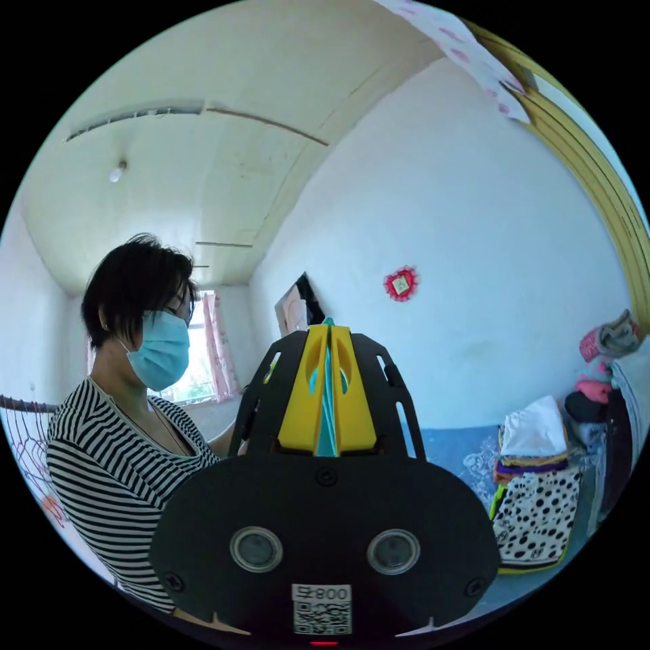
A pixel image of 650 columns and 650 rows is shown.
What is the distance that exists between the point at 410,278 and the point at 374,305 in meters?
0.489

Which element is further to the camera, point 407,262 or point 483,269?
point 407,262

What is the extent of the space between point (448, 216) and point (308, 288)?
2141 millimetres

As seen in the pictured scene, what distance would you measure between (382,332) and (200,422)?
15.942ft

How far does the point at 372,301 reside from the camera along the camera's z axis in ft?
6.443

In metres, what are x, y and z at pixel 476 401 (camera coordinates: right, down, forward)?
(1.162, 0.551, 1.158)

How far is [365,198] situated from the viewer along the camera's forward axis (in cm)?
182.7

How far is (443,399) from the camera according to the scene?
1.386m

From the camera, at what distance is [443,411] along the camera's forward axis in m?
1.388

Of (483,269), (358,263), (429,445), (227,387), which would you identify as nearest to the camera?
(483,269)

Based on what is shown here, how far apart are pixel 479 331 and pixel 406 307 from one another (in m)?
0.683

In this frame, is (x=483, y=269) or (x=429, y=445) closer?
(x=483, y=269)

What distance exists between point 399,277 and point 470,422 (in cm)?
143.5

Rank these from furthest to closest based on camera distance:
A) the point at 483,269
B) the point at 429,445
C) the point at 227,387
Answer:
the point at 227,387, the point at 429,445, the point at 483,269

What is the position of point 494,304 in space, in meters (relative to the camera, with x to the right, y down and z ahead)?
(1.184, -0.188, 1.033)

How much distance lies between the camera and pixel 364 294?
80.28 inches

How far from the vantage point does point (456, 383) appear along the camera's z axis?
1299 millimetres

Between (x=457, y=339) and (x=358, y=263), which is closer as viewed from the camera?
(x=457, y=339)

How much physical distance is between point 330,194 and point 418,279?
1.792m

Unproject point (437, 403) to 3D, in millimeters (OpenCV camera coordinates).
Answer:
(954, 640, 1435)

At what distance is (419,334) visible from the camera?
1564 millimetres

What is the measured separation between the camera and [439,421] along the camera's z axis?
141.6cm

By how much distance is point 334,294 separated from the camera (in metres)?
2.424
